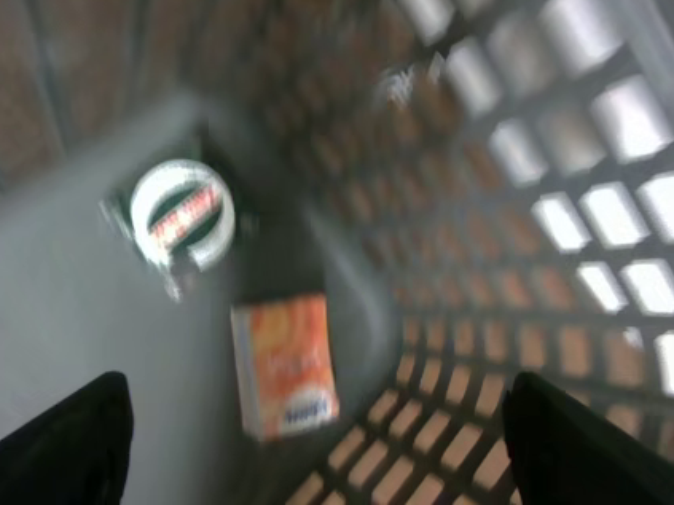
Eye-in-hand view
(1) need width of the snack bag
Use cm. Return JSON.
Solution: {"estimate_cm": 5.4}
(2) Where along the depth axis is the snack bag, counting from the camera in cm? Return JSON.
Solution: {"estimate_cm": 30.2}
